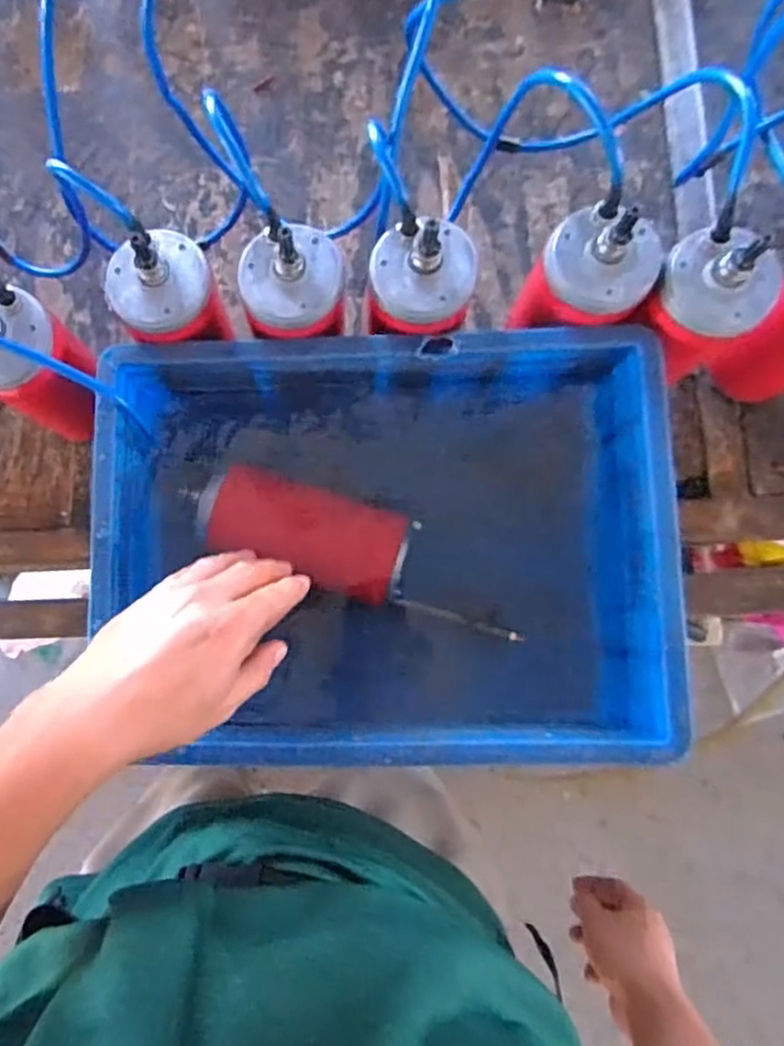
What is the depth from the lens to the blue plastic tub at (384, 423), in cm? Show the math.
Edges: (90, 544), (679, 544)
Real size across the line of sight ≈ 45.4 cm
Size in the image = 679 - 90 = 589 px
Focal length ≈ 670 px
Distance = focal length · real size / size in the image = 670 · 45.4 / 589 = 51.6 cm
